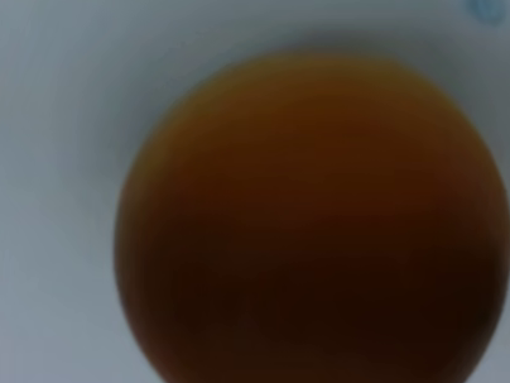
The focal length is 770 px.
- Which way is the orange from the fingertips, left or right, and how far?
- 1.0 cm right
